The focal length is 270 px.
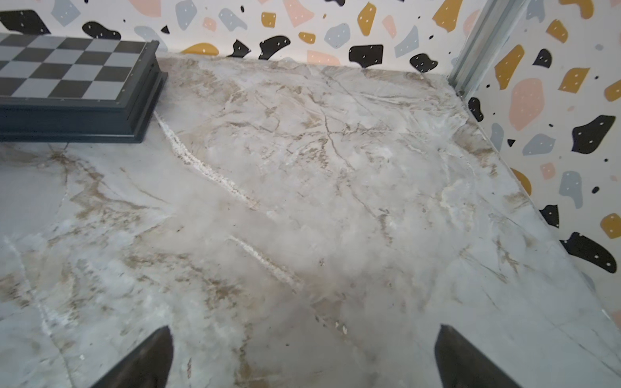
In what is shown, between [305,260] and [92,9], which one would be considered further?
[92,9]

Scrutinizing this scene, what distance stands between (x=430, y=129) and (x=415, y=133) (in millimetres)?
24

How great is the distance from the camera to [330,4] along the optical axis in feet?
1.229

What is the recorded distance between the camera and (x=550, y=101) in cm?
33.5

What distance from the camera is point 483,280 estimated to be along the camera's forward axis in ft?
0.720

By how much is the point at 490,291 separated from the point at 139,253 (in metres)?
0.270

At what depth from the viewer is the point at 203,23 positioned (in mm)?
381

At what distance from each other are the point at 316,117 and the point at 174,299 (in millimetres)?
230

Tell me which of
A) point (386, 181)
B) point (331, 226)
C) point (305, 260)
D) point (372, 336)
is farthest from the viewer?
point (386, 181)

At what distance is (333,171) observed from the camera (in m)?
0.271

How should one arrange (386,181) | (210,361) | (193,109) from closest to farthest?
(210,361) < (386,181) < (193,109)

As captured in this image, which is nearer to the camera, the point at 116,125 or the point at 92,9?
the point at 116,125

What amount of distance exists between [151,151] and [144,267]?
0.376ft

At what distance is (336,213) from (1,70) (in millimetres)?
335

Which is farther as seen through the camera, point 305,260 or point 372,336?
point 305,260

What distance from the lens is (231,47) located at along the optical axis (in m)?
0.406

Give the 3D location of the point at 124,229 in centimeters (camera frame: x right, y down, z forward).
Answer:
(-14.4, 2.6, 20.5)

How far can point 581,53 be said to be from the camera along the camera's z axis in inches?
11.95

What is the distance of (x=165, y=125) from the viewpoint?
0.278 meters

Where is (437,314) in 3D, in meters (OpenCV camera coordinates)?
(0.092, 0.082, 0.198)

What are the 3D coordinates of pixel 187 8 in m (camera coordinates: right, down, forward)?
(-0.172, -0.244, 0.365)

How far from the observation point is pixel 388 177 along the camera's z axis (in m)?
0.274

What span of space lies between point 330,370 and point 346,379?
0.41 inches
